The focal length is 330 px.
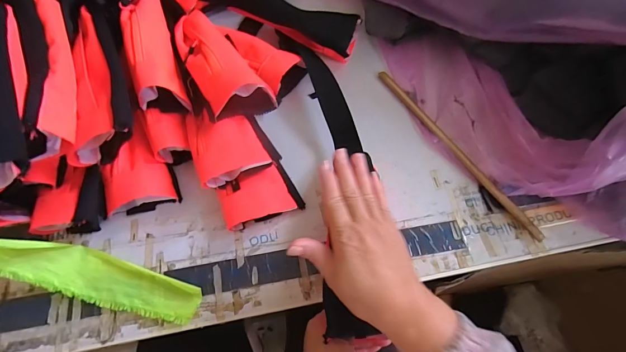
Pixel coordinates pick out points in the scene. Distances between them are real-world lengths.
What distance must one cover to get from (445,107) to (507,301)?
924mm

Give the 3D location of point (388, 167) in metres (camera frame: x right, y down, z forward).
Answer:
(0.113, -0.012, 0.497)

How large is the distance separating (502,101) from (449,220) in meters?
0.19

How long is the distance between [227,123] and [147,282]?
22.4cm

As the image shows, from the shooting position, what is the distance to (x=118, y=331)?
39.5cm

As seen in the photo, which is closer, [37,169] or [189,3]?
[37,169]

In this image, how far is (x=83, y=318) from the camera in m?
0.40

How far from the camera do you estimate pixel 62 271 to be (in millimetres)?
413

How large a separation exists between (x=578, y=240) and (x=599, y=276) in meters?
0.59

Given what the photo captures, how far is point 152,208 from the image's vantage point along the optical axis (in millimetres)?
458

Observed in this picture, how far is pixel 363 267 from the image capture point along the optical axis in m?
0.29

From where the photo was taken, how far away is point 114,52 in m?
0.42

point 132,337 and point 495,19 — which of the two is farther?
point 495,19

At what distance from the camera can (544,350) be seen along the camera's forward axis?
1.00 metres

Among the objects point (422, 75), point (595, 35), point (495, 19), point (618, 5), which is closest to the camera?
point (618, 5)

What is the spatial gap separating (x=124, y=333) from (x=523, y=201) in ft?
1.78

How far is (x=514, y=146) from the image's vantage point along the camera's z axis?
458 mm

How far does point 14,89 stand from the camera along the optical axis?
336 mm

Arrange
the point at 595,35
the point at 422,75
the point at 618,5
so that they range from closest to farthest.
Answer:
the point at 618,5 < the point at 595,35 < the point at 422,75

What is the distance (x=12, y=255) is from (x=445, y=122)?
594mm

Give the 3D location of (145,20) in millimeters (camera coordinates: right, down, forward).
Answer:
(-227, -212, 451)

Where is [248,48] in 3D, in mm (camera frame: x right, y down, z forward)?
(-100, -197, 514)

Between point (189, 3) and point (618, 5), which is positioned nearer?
point (618, 5)
